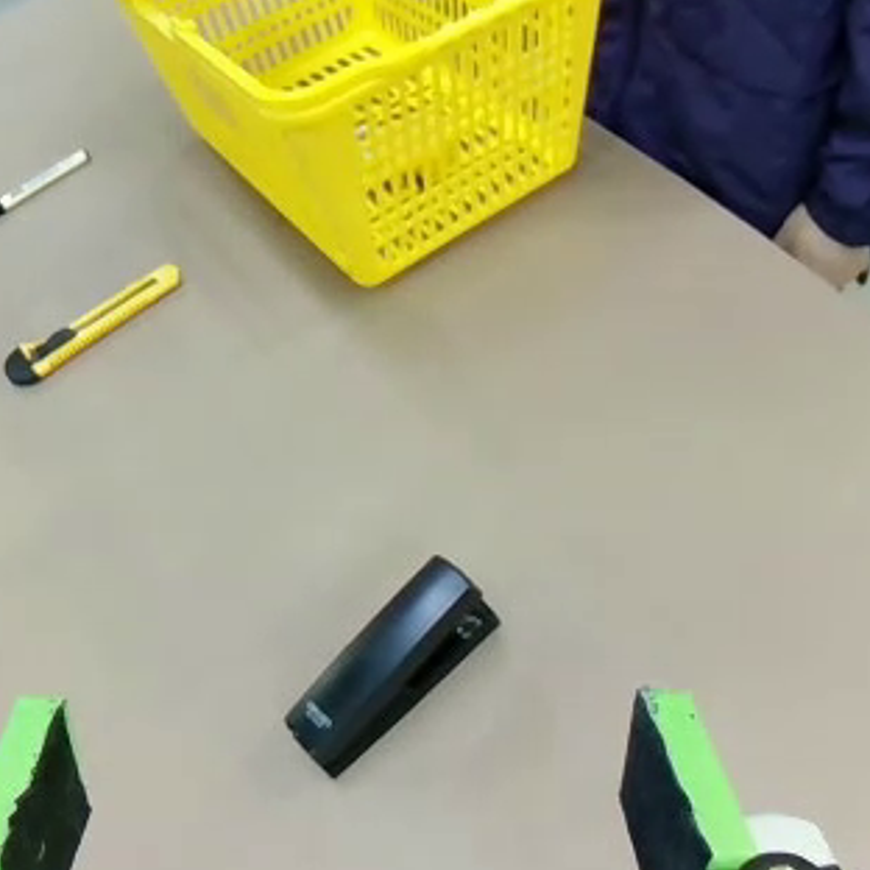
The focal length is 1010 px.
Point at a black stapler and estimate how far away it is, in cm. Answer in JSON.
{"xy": [428, 628], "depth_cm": 47.1}
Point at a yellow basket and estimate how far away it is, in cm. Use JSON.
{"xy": [302, 40], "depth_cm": 85.1}
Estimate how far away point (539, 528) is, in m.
0.545
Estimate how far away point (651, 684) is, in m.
0.476
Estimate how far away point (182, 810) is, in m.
0.487
